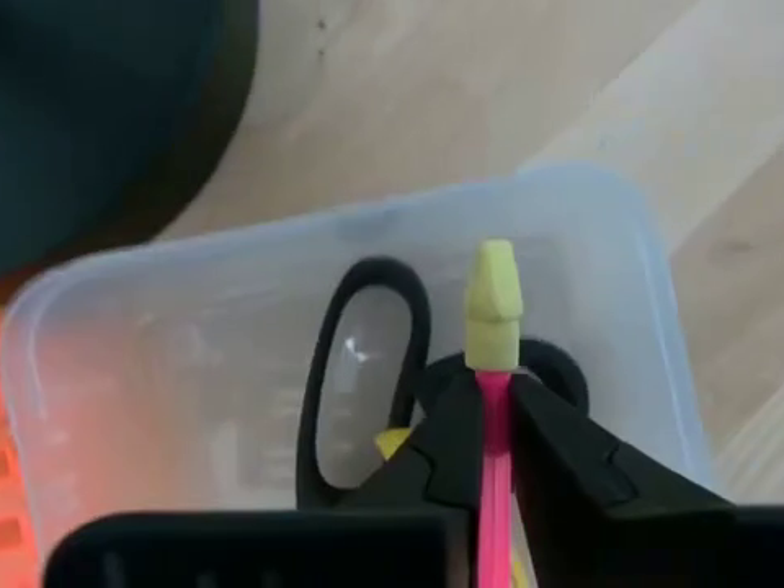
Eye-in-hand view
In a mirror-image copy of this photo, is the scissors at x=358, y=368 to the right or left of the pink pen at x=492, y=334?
Right.
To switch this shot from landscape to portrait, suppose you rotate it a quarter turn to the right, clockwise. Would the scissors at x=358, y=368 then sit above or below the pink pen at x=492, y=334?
Above.
